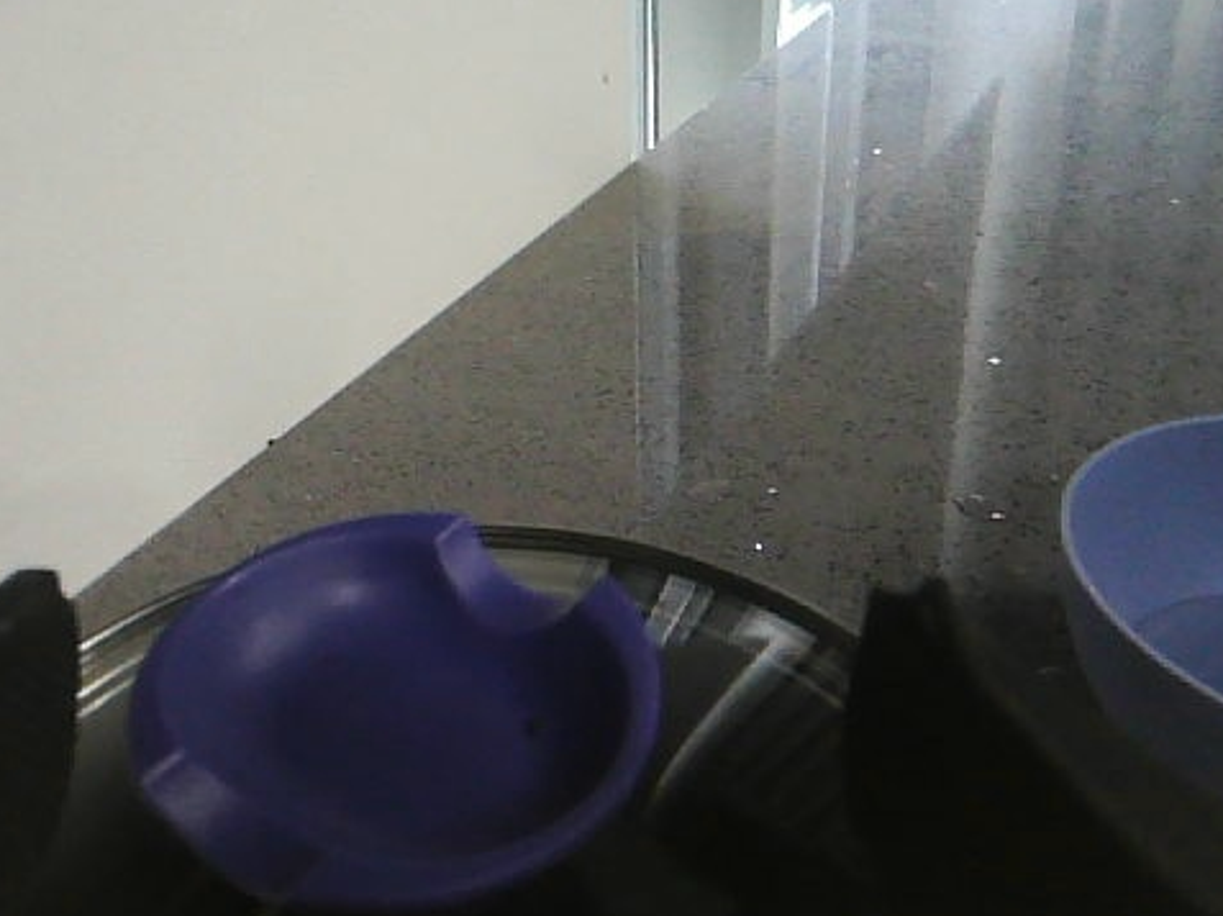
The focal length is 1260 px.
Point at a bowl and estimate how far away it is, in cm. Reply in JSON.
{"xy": [378, 729], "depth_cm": 15.0}
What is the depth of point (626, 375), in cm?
56.5
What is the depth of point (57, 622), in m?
0.098
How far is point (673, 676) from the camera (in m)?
0.199
